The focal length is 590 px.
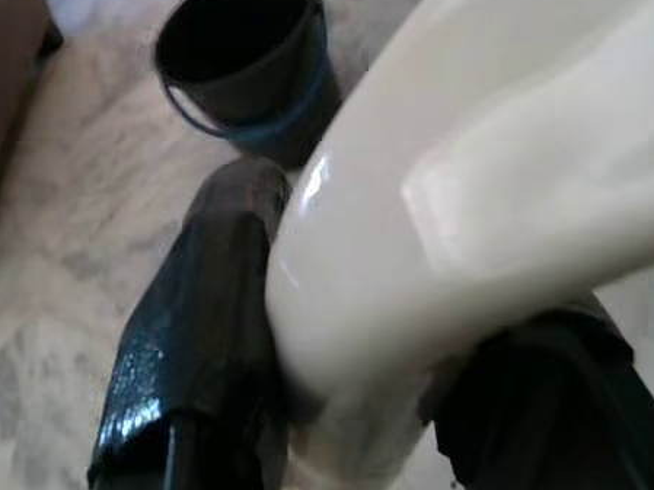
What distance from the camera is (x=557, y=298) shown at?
0.066 m

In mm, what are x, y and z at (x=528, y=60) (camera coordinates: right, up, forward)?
(21, 19, 63)

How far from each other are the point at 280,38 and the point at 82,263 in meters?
0.576

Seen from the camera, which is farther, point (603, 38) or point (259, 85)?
point (259, 85)

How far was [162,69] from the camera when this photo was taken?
91.9 centimetres

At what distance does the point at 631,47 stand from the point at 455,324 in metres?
0.033

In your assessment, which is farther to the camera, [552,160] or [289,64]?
[289,64]

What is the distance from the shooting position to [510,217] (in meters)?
0.063

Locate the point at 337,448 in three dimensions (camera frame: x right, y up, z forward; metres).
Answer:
(0.001, -0.024, 0.073)

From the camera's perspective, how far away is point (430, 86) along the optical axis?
0.068 metres

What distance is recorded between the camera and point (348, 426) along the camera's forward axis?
6.9cm

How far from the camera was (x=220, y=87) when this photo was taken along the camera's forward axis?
0.858 metres

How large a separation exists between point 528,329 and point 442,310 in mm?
16

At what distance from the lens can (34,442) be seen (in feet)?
3.184

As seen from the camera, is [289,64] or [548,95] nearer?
[548,95]

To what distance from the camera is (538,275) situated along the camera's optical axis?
0.063 meters

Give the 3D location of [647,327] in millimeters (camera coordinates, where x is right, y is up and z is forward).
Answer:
(410, -105, 808)

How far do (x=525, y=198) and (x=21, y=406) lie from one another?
1.138 meters

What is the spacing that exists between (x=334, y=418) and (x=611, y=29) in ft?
0.160

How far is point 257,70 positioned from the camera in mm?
845

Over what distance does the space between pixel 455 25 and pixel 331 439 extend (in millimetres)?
50
